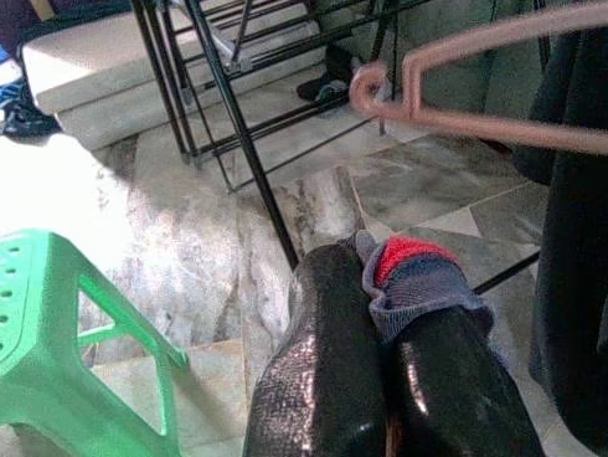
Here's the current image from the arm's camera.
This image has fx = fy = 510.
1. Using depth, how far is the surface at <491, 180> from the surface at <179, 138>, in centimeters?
71.2 centimeters
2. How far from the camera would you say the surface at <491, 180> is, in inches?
43.0 inches
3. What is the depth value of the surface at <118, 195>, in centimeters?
126.0 centimeters
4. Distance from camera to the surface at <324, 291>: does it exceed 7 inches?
no
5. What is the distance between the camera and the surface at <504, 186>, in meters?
1.071 meters
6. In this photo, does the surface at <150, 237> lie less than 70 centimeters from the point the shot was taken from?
no
